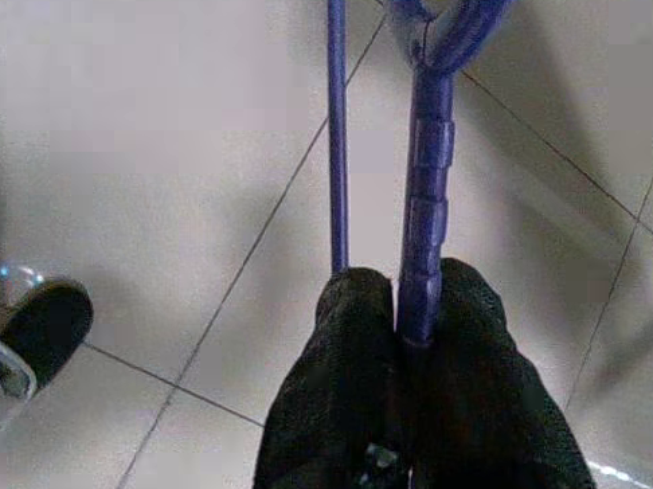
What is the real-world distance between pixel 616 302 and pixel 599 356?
9.6cm

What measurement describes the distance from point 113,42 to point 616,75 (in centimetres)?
80.0

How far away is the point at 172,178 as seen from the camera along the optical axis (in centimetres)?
64.2

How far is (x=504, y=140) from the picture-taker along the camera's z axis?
836mm

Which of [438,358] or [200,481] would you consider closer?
[438,358]

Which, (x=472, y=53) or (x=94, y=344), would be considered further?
(x=94, y=344)

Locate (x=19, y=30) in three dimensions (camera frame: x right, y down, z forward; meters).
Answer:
(-0.331, -0.232, 0.594)

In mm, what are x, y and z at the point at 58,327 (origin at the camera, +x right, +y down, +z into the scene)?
(-267, 82, 555)

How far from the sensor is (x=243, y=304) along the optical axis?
2.180ft

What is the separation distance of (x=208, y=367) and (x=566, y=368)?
574 mm

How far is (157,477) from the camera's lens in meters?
0.630

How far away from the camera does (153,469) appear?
0.629 meters

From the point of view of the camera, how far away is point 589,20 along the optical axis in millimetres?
891

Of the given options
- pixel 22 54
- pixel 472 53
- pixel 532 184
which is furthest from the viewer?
pixel 532 184

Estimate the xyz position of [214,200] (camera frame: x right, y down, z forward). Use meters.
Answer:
(-0.134, -0.053, 0.658)

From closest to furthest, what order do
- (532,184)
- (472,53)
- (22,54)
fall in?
(472,53) < (22,54) < (532,184)

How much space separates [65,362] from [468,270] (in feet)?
1.853

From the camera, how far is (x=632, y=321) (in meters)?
0.915

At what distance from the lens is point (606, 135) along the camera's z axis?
90.2cm

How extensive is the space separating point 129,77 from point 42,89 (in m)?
0.091

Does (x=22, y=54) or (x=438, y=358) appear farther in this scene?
(x=22, y=54)

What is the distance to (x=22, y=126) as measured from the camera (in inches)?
23.28

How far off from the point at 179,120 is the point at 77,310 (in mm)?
243
